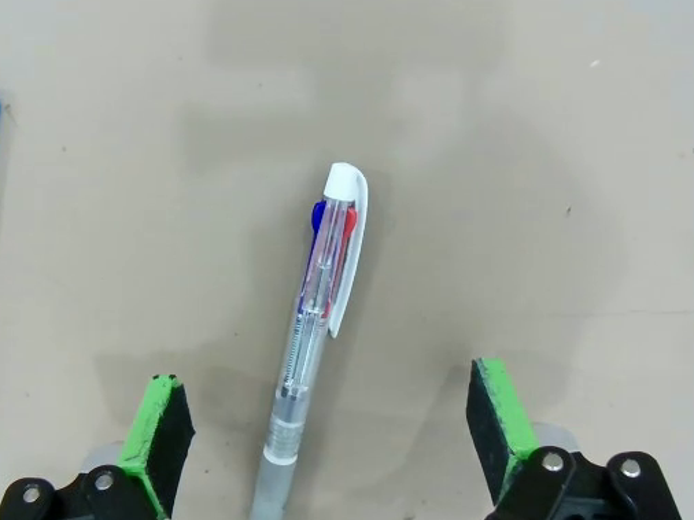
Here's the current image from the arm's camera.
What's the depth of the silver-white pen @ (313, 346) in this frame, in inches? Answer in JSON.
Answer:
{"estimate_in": 5.5}
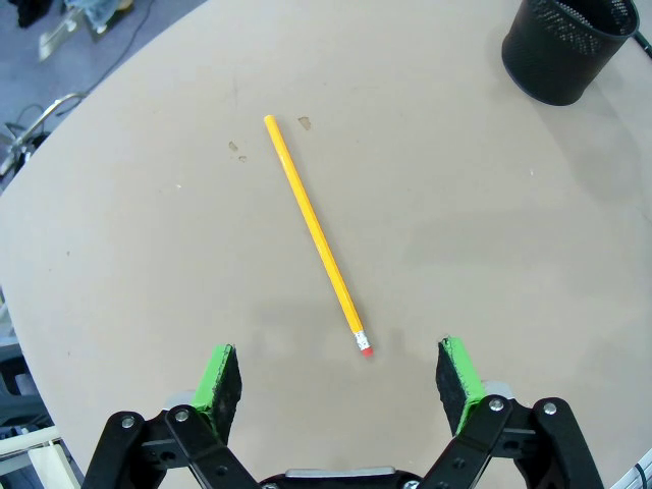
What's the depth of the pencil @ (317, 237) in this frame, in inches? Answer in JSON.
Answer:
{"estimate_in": 9.6}
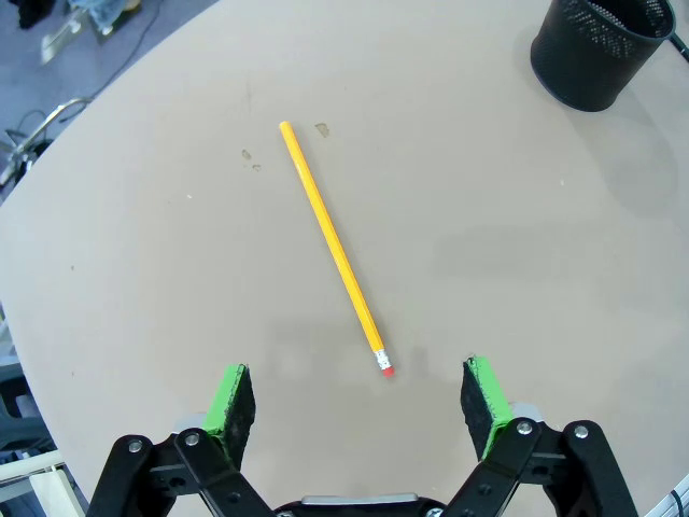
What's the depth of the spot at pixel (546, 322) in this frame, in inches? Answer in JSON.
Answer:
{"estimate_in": 8.9}
